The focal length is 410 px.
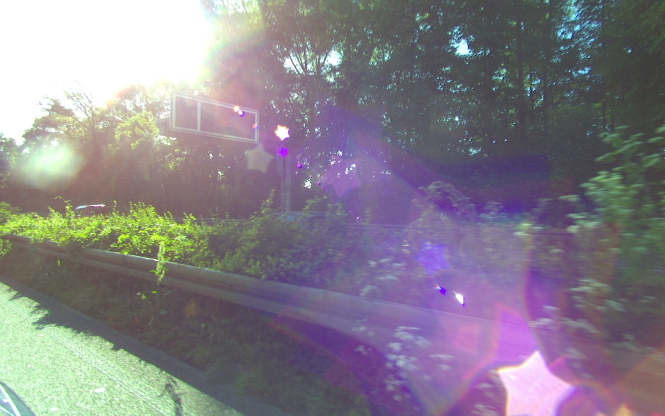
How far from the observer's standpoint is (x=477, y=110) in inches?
892

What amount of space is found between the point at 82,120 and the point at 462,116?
189ft

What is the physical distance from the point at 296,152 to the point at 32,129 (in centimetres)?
6557

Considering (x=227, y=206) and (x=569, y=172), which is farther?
(x=227, y=206)

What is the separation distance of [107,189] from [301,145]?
1260 inches

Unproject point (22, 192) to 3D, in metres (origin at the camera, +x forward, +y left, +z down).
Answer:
(75.38, 56.26, -2.81)

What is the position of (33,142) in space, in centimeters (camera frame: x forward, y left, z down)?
(7396, 5340, -1141)

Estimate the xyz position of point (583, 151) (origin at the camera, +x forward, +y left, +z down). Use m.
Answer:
(16.47, -10.13, -2.22)

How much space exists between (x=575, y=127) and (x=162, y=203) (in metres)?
35.5

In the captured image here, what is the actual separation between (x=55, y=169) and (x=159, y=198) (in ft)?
102

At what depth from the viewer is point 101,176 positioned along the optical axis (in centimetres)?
5710

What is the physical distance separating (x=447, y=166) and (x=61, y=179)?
5966 cm

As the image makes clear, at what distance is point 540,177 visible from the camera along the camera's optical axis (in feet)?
57.2

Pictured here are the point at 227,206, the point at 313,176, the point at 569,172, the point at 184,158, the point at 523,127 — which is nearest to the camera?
the point at 569,172

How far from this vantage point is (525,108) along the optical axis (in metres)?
23.7

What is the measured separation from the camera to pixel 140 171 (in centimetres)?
4242

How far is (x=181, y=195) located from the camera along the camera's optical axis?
4413 cm

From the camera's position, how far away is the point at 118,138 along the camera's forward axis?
164 feet

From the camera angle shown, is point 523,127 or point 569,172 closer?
point 569,172

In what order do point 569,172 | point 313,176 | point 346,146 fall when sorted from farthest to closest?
point 313,176, point 346,146, point 569,172

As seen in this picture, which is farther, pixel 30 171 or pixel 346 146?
pixel 30 171

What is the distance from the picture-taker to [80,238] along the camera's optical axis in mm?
7221

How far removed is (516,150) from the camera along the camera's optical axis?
1806 centimetres
